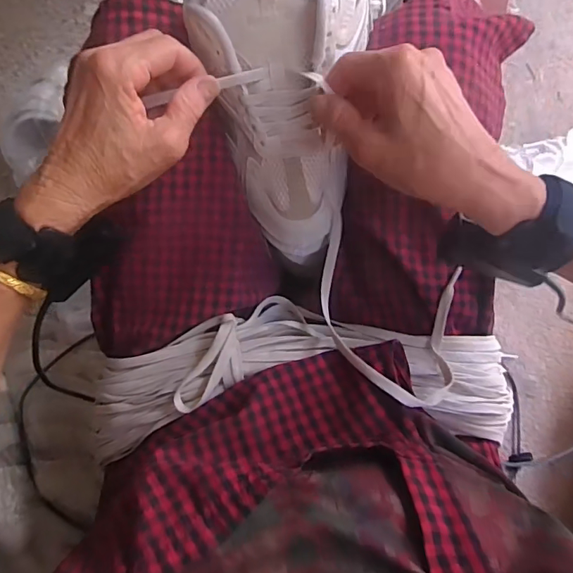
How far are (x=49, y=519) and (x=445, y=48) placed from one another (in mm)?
656

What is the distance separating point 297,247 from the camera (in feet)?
1.331

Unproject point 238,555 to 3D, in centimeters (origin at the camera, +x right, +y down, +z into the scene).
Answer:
(-2.4, 13.6, 23.8)

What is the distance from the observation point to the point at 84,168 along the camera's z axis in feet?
0.938

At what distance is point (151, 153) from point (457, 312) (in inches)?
9.90

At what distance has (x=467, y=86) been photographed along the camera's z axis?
34.6 cm

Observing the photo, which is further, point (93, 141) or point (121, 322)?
point (121, 322)

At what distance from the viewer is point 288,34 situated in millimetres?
316

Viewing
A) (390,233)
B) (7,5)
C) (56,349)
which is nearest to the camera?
(390,233)

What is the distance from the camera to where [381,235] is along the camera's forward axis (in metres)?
0.366

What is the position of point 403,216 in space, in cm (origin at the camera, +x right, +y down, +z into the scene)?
(9.1, -5.4, 36.5)

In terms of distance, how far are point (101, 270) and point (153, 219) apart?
67 millimetres

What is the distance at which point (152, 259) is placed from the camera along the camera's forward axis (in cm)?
37.6

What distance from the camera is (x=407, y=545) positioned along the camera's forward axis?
9.78 inches

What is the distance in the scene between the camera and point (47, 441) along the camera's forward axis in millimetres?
595

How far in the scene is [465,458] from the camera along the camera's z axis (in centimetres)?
31.8

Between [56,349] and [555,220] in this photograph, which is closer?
[555,220]

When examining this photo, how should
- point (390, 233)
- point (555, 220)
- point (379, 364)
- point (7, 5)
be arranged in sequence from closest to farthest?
1. point (555, 220)
2. point (379, 364)
3. point (390, 233)
4. point (7, 5)

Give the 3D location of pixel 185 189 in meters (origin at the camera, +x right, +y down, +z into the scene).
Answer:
(-0.080, -0.076, 0.371)

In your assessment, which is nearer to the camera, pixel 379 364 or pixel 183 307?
pixel 379 364

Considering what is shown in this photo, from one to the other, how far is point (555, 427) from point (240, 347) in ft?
2.158

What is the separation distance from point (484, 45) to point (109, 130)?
0.280 m

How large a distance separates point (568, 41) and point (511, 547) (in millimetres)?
1025
